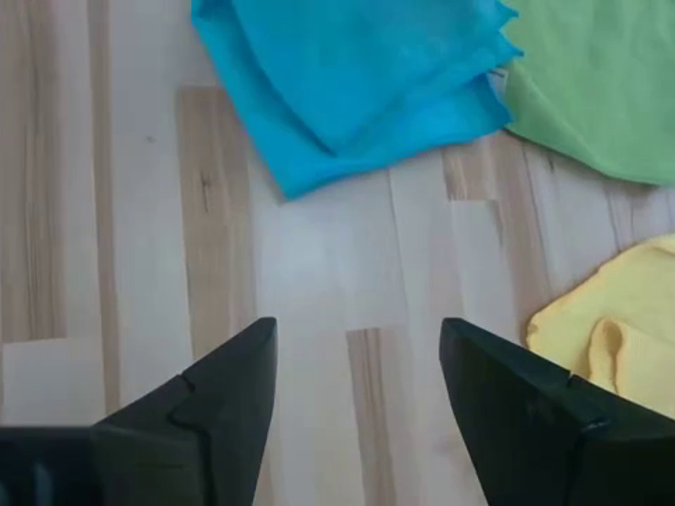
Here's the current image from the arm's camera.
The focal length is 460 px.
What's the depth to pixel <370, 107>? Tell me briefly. The depth of pixel <370, 107> is 11.4 inches.
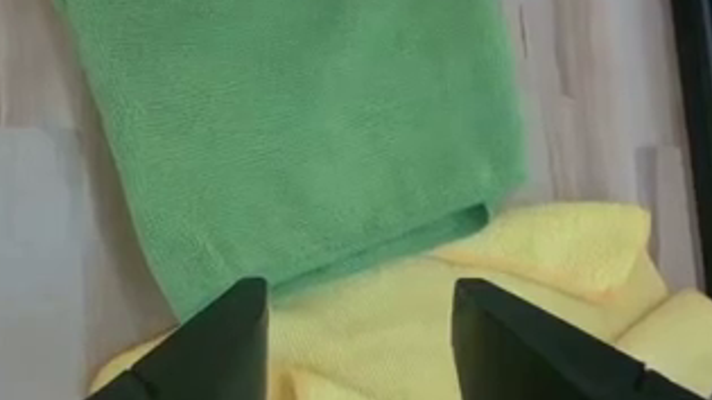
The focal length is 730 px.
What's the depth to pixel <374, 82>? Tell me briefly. The depth of pixel <374, 82> is 13.3 inches.
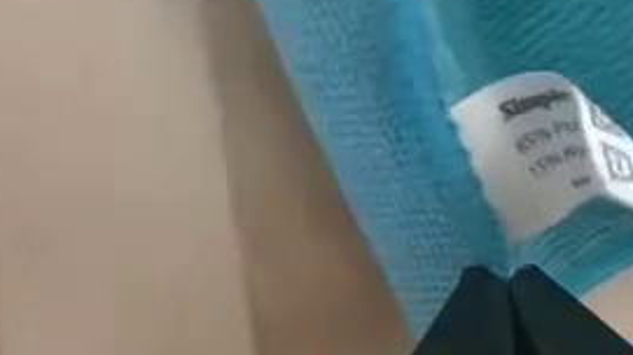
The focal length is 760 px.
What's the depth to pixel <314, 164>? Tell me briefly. The depth of pixel <314, 164> is 4.8 inches.
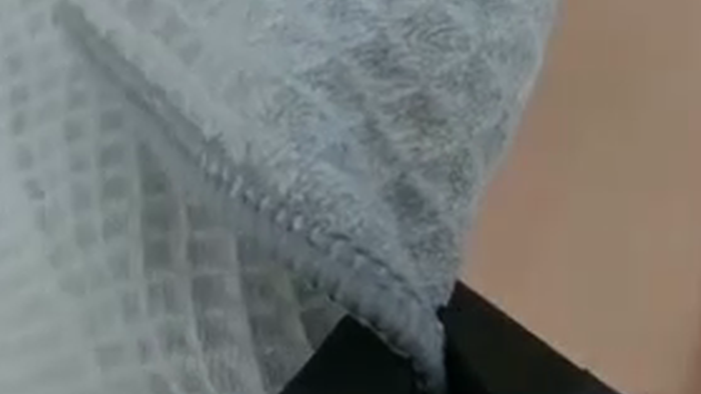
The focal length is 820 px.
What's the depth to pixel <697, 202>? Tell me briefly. The depth of pixel <697, 202> is 7.6 inches.
